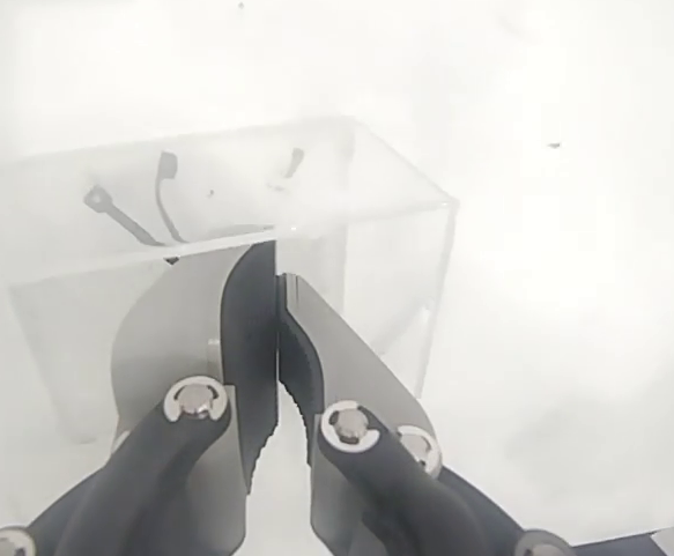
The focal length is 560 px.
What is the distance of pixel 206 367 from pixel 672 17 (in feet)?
0.484

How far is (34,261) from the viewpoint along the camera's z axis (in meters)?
0.121

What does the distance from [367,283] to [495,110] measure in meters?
0.057

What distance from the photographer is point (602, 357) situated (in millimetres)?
232

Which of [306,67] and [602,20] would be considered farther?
[602,20]

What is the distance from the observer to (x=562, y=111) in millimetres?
153

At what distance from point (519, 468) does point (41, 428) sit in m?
0.211

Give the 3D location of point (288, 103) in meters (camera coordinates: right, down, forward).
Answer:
(-0.011, -0.039, 0.124)

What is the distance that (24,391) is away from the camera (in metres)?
0.139

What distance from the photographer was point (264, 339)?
12.2cm

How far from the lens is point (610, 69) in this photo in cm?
15.2

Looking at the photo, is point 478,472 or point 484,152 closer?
point 484,152

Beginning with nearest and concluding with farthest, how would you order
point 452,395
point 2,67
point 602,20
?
point 2,67, point 602,20, point 452,395

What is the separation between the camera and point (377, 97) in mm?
131

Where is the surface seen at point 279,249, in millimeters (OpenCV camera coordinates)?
(-15, -7, 142)

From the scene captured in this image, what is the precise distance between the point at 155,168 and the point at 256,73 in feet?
0.099

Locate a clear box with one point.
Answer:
[392, 197]

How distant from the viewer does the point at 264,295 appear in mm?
126
